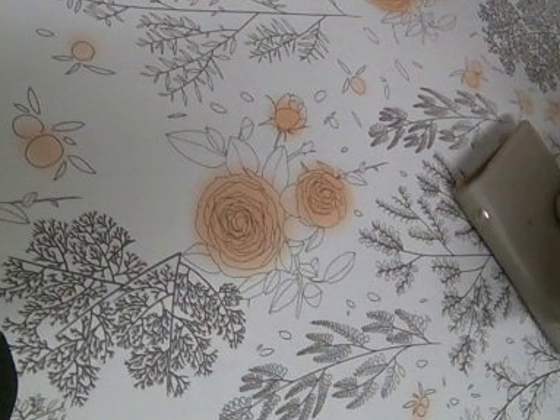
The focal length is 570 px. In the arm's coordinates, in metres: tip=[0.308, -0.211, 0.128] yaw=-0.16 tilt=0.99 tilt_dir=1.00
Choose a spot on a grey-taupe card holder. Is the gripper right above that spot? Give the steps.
Grey-taupe card holder: at (527, 210)
Going straight down, the gripper lands at: (104, 376)
Offset right in the image ≈ 0.205 m
Offset up in the image ≈ 0.082 m
Image right, in the arm's axes = (cos(yaw), sin(yaw)) = (cos(-0.16), sin(-0.16)) = (0.987, -0.159)
Image up, in the arm's axes = (-sin(yaw), cos(yaw)) = (0.159, 0.987)
Move = offset right * image right + offset up * image up = 0.205 * (0.987, -0.159) + 0.082 * (0.159, 0.987) = (0.215, 0.048) m
Goal = tip + move = (0.308, -0.211) + (0.215, 0.048) = (0.523, -0.163) m
Length of the move = sqrt(0.215^2 + 0.048^2) = 0.220 m
Lined up (within 0.02 m)? 0.220 >= 0.02, so no
